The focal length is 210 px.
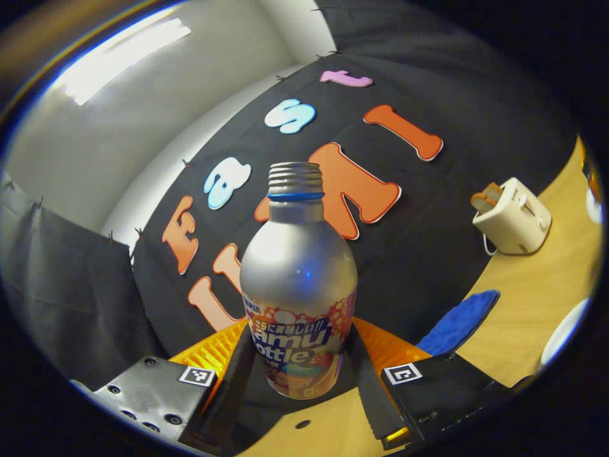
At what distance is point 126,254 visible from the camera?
0.94 m

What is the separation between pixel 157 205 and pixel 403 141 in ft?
4.42

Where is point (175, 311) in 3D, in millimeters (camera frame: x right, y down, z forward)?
(-486, 356, 595)

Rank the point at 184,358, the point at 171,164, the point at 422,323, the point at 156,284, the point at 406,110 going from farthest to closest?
1. the point at 171,164
2. the point at 156,284
3. the point at 406,110
4. the point at 422,323
5. the point at 184,358

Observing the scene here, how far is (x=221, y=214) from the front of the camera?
686mm

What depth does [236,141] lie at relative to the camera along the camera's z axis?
86.2 cm

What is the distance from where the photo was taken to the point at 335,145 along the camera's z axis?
0.61m

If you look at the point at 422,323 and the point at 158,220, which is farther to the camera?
the point at 158,220

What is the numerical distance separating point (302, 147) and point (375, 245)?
0.46 metres

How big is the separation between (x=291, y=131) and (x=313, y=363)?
0.83 meters

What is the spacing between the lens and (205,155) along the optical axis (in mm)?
943

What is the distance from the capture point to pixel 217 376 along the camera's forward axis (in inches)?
2.52

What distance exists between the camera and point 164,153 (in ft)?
4.48

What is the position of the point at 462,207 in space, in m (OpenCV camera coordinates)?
(0.468, -0.071, 0.462)

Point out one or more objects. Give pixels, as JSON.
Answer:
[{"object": "water bottle", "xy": [297, 285]}]

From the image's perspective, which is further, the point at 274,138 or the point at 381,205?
the point at 274,138

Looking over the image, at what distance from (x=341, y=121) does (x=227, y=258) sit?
0.68 metres

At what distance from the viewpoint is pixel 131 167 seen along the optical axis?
53.80 inches
